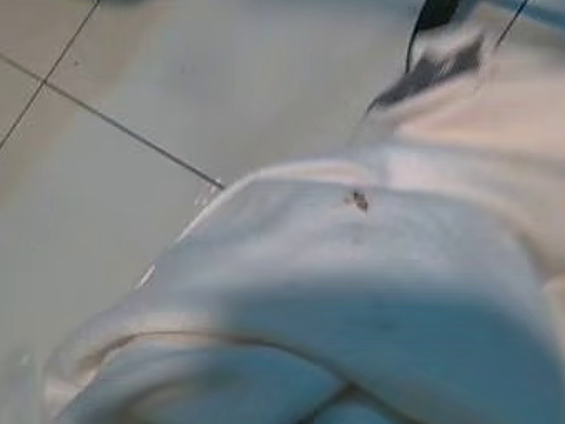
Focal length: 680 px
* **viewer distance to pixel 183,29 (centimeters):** 94.2
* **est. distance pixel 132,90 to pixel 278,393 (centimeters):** 90.7
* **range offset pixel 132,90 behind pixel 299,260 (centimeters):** 84.2
